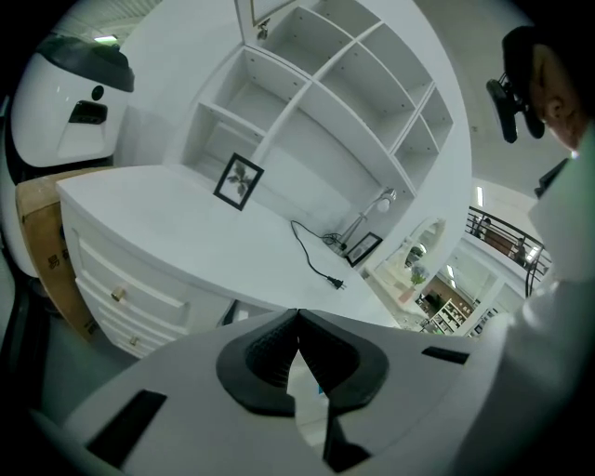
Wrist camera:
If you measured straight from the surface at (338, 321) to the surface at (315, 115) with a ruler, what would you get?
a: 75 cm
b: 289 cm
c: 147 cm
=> a
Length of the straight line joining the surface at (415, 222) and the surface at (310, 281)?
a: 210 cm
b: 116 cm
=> b
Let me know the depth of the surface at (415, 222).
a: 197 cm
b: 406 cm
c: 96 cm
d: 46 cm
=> c
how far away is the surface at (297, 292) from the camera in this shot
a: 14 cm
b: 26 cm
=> b
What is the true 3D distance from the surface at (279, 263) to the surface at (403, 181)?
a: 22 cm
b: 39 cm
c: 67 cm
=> c
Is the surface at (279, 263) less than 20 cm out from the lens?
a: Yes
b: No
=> b
